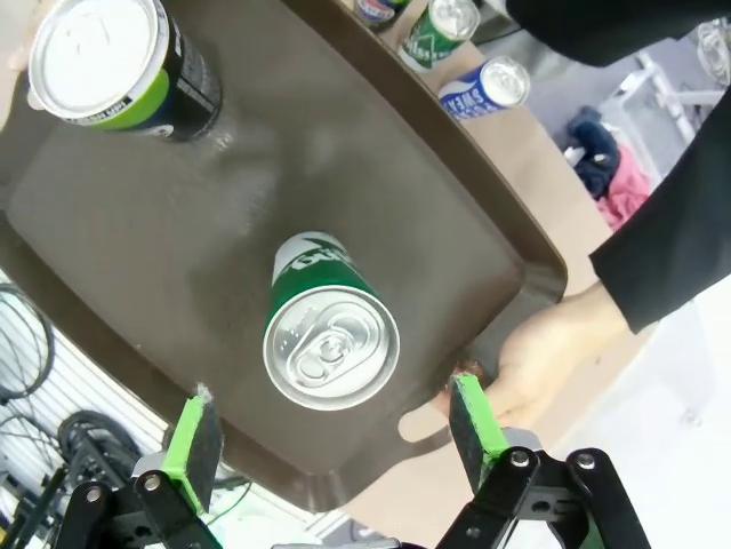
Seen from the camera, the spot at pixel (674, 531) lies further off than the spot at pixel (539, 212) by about 16.7 inches.
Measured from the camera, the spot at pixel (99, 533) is 2.8 inches away.
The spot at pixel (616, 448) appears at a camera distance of 55.9 inches.
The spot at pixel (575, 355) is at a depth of 10.5 inches.
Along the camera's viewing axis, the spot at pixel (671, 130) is 56.6 inches out.
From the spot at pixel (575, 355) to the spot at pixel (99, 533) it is 11.3 inches.
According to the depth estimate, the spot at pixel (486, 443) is 4.1 inches from the camera.
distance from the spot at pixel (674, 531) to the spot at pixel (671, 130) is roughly 65.2 inches
